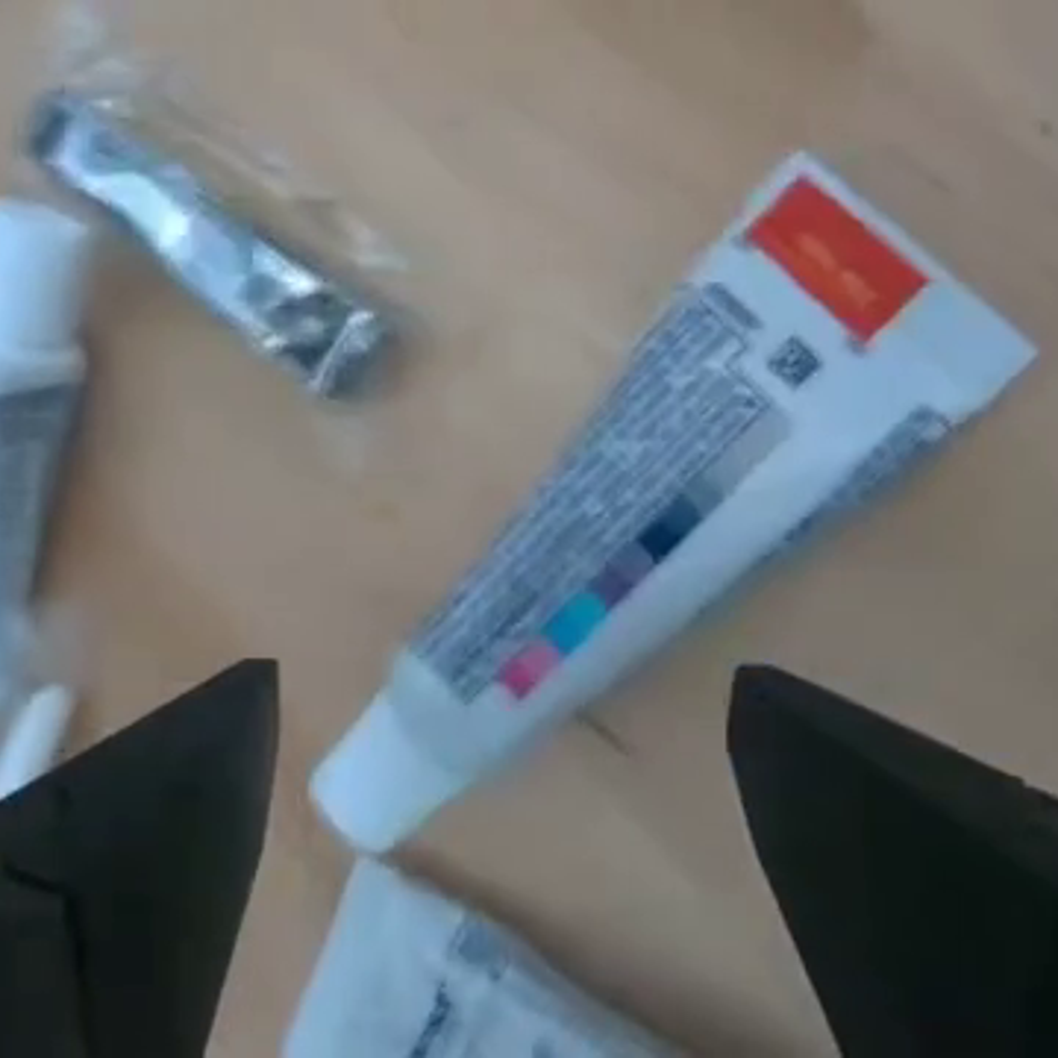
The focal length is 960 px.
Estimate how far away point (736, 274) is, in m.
0.119
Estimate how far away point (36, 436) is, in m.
0.158
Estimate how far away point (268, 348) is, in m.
0.141
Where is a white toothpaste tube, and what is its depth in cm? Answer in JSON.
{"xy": [824, 354], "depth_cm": 11.5}
